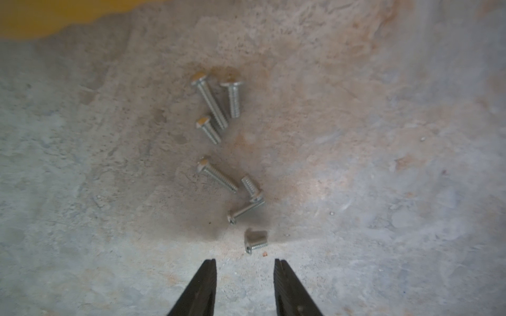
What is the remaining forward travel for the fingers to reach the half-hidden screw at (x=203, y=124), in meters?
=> 0.014
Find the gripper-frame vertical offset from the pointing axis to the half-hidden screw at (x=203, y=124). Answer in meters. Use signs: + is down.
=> -0.067
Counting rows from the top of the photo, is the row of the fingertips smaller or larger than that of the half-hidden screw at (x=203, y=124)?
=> larger
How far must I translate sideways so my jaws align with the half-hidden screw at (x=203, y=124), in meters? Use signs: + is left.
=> 0.020
